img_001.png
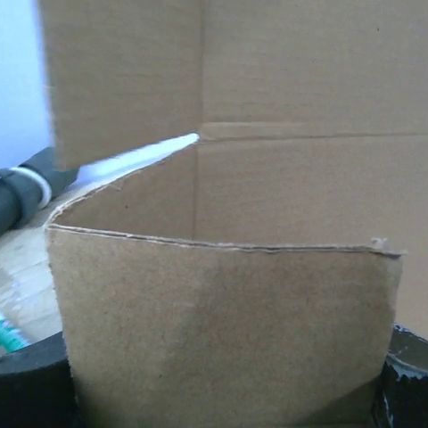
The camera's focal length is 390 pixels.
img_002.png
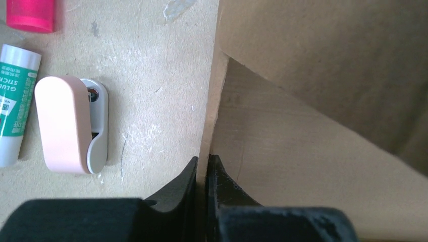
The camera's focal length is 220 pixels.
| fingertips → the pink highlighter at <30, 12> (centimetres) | 15.0 |
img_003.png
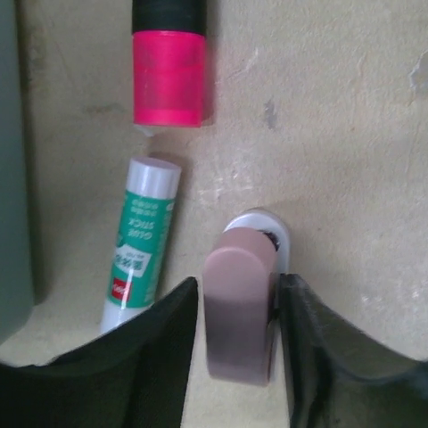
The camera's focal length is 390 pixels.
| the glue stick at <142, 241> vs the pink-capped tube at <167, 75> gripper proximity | glue stick |
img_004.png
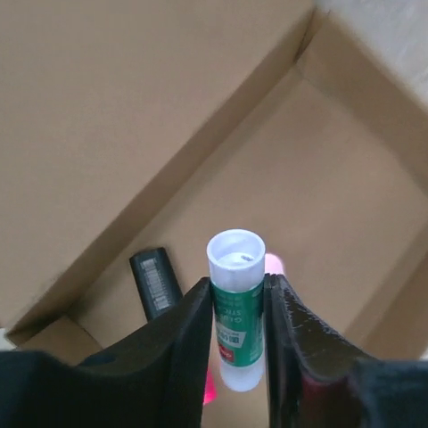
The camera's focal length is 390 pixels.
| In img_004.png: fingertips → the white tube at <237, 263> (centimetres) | 2.3 |
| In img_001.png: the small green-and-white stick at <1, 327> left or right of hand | left |
